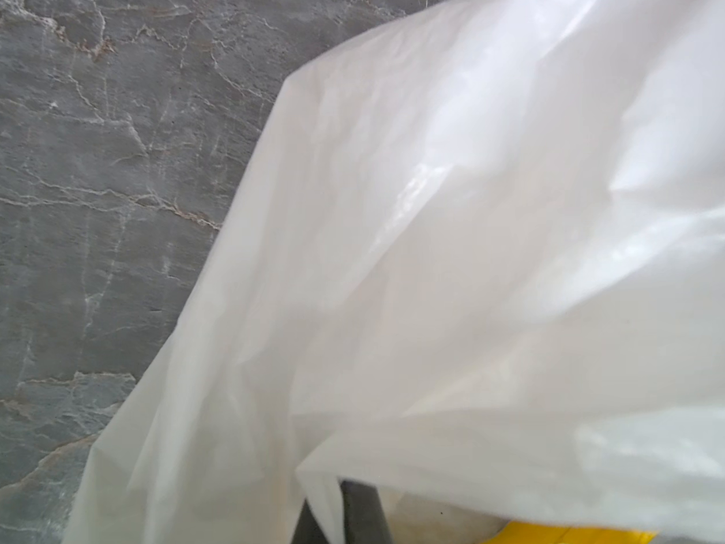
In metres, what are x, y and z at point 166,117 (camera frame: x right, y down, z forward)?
(-0.078, -0.057, 0.148)

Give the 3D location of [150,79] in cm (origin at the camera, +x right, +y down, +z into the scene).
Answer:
(-8.5, -7.2, 14.8)

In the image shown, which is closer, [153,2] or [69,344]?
[69,344]

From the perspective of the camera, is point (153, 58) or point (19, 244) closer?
point (19, 244)

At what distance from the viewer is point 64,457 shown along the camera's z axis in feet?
0.407

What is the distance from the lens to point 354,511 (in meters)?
0.071

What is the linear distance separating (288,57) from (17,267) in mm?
128

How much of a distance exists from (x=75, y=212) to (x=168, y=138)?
1.66 inches

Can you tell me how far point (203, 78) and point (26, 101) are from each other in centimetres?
6.3

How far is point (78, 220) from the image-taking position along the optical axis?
134 mm

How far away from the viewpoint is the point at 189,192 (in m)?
0.147

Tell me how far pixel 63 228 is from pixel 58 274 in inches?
0.62

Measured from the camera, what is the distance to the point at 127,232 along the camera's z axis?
13.9 centimetres

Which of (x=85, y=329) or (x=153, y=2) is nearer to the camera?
(x=85, y=329)

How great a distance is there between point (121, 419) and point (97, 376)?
16 mm

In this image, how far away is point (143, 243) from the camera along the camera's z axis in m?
0.140

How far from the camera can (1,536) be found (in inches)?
4.59

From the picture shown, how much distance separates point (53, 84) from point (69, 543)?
0.492 feet

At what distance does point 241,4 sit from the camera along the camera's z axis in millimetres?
164

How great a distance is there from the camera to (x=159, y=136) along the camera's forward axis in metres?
0.146

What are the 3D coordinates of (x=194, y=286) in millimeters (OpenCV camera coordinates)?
(-64, 5, 143)
